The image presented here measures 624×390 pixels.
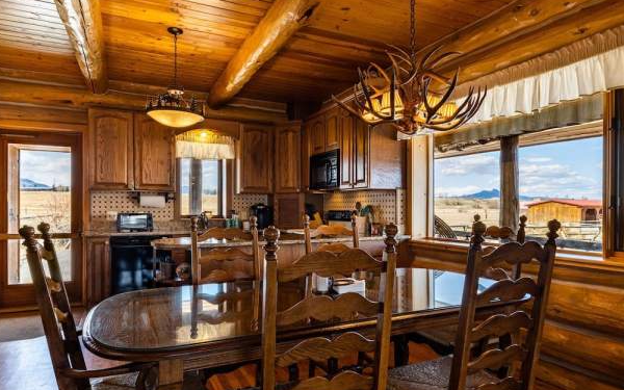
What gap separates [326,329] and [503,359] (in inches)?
25.5

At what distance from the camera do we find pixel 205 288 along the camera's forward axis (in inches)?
86.2

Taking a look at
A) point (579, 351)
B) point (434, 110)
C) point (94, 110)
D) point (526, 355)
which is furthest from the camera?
point (94, 110)

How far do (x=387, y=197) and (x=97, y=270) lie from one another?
10.8 feet

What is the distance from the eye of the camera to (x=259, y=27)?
3.24m

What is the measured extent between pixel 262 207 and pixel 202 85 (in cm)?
172

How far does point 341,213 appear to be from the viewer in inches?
198

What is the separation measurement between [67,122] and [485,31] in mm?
4588

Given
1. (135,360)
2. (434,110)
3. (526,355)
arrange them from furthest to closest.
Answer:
(434,110), (526,355), (135,360)

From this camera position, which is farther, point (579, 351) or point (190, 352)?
point (579, 351)

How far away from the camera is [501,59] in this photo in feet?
9.52

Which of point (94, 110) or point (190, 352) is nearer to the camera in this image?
point (190, 352)

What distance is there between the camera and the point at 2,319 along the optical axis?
4.47 m

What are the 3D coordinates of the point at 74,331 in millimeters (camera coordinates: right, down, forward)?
(-945, 544, 1688)

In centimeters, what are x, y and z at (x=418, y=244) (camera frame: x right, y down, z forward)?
(105, 49, 400)

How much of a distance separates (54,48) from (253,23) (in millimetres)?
2039

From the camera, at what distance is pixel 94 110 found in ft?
15.9

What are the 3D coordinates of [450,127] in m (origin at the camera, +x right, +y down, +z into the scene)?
(0.78, -0.38, 2.28)

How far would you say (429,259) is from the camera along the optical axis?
3.87 meters

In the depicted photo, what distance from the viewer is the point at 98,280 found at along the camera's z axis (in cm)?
464

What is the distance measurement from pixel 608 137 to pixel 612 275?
85cm

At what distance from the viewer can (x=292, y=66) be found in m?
4.20

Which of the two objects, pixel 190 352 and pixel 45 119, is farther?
pixel 45 119
